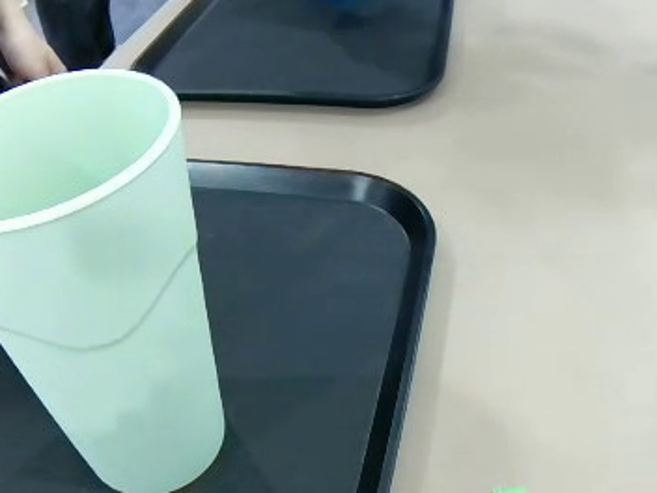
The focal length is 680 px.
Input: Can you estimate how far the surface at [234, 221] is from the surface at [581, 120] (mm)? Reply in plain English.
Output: In the real scene, the surface at [581, 120] and the surface at [234, 221] are separated by 277 mm, point to point.
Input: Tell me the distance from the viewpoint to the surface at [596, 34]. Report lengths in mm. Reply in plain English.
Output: The camera sees the surface at [596, 34] at a depth of 613 mm.
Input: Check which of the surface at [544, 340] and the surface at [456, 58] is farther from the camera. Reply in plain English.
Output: Given the surface at [544, 340] and the surface at [456, 58], the farther one from the lens is the surface at [456, 58].
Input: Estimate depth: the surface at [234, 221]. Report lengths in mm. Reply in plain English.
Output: The depth of the surface at [234, 221] is 407 mm.
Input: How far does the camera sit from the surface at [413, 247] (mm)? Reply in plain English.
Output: Looking through the camera, the surface at [413, 247] is about 380 mm away.
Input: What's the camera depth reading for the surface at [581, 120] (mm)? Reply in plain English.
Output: The surface at [581, 120] is at a depth of 490 mm.
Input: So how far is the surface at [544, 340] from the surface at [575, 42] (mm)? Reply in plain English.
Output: Between the surface at [544, 340] and the surface at [575, 42], the distance is 385 mm.
